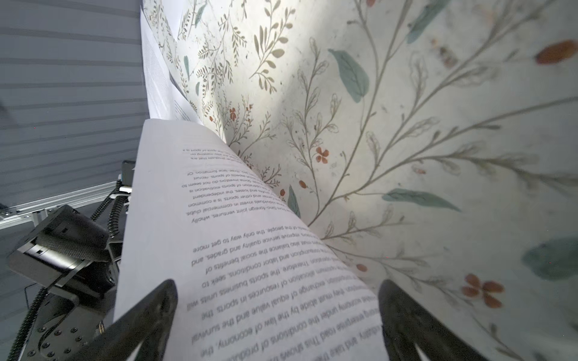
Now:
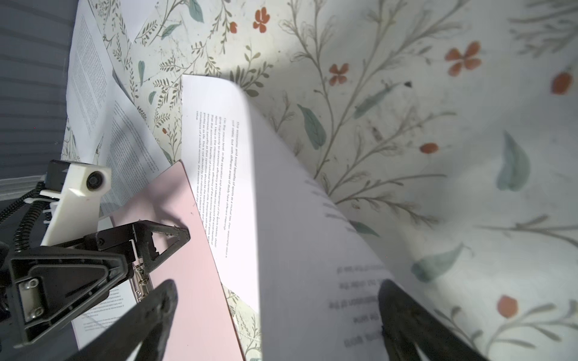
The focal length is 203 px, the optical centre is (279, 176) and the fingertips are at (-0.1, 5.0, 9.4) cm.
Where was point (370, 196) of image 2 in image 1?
[442, 153]
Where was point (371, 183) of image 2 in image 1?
[442, 134]
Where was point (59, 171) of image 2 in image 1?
[130, 170]
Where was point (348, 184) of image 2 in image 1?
[405, 141]
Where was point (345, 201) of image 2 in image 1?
[402, 165]
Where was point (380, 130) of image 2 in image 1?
[453, 48]
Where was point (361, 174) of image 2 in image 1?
[424, 123]
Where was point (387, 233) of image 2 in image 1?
[474, 207]
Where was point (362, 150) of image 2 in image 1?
[424, 88]
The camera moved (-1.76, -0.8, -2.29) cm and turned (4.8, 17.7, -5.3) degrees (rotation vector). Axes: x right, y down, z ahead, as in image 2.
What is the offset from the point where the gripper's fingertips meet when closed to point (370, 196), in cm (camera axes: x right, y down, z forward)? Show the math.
In image 1: (442, 153)
Lens distortion: small, but non-square pixels can throw off triangulation
Depth by eye ≈ 13.3 cm
Right of the camera = (x - centre x) * depth / focal length = (370 - 279) * 13.3 / 203 = 6.0 cm
Down from the camera = (y - centre y) * depth / focal length = (196 - 176) * 13.3 / 203 = 1.3 cm
From the fingertips = (right, down, depth) - fingertips = (6.0, 1.3, 13.3) - (-0.1, 5.0, 9.4) = (6.1, -3.7, 3.9) cm
Between the fingers? no
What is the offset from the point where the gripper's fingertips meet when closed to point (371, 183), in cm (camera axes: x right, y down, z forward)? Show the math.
In image 1: (442, 134)
Lens distortion: small, but non-square pixels can throw off triangulation
Depth by eye ≈ 13.2 cm
Right of the camera = (x - centre x) * depth / focal length = (371 - 279) * 13.2 / 203 = 6.0 cm
Down from the camera = (y - centre y) * depth / focal length = (183 - 176) * 13.2 / 203 = 0.5 cm
From the fingertips = (right, down, depth) - fingertips = (6.0, 0.5, 13.2) - (-0.1, 5.0, 9.4) = (6.1, -4.5, 3.8) cm
Between the fingers? no
